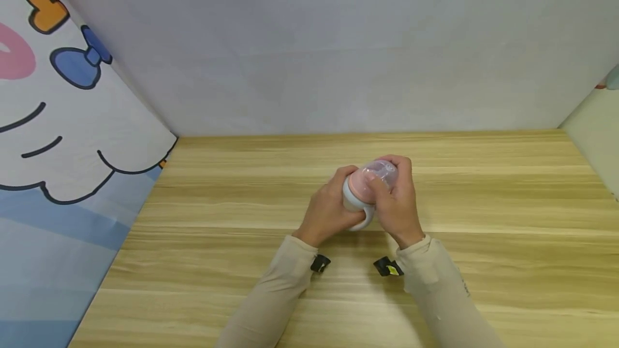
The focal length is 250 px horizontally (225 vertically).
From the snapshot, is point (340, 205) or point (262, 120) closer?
point (340, 205)

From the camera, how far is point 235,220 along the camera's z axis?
544 millimetres

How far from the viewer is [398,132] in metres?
0.611

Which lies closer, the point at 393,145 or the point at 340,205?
the point at 340,205

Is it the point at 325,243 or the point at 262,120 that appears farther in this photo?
the point at 262,120

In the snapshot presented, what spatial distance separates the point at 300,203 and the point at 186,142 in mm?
398

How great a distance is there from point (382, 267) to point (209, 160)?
1.662 feet

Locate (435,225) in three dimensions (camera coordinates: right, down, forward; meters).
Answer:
(0.243, 0.112, 0.492)

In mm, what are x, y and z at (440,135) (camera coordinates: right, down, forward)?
(303, -104, 591)

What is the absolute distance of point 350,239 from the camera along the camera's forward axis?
0.491 meters

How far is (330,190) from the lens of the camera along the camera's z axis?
0.393 metres

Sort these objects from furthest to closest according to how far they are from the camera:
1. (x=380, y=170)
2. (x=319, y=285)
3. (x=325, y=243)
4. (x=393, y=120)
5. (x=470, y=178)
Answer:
(x=393, y=120)
(x=470, y=178)
(x=325, y=243)
(x=319, y=285)
(x=380, y=170)

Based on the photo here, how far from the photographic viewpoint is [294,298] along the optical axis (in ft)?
1.200

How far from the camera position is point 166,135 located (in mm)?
669

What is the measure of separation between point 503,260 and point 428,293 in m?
0.217

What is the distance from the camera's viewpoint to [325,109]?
24.59 inches

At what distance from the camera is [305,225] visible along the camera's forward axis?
40.3 centimetres

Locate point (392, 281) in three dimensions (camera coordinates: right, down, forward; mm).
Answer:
(140, 208, 436)

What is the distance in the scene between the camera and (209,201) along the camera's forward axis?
57.8cm

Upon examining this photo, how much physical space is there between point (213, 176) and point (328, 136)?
31.5 centimetres

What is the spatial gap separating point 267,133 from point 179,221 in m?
0.325

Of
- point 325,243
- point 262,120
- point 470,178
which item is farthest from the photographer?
point 262,120

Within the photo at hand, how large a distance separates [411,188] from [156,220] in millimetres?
545
